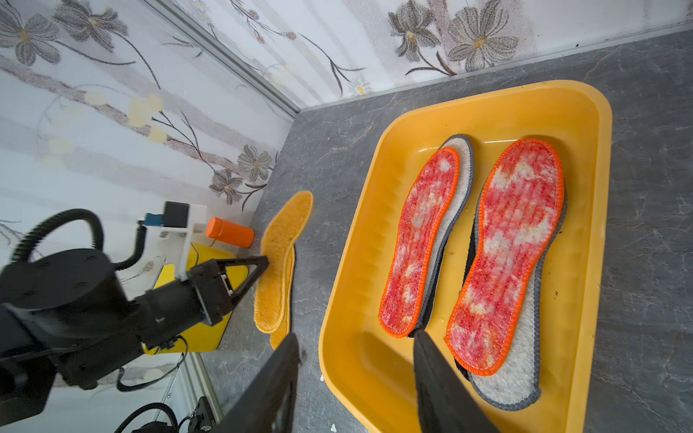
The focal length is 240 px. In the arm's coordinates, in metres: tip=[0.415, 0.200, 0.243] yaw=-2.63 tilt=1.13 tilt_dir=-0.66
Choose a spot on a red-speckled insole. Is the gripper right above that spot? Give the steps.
Red-speckled insole: pixel (521, 202)
Where the gripper would land: (490, 358)
Offset right in the image: about 0.065 m
Offset up in the image: about 0.137 m
Image right, in the arm's axes = (cos(yaw), sin(yaw)) = (cos(-2.63), sin(-2.63)) = (-0.872, -0.490)
Image up, in the arm's axes = (-sin(yaw), cos(yaw)) = (0.490, -0.872)
Move = offset right * image right + offset up * image up = 0.065 * (-0.872, -0.490) + 0.137 * (0.490, -0.872) = (0.010, -0.151) m
Target = tip + move = (0.415, 0.200) + (0.010, -0.151) = (0.425, 0.049) m
Distance to move = sqrt(0.010^2 + (-0.151)^2) = 0.151 m
Lined up (within 0.02 m)? 0.151 >= 0.02, so no
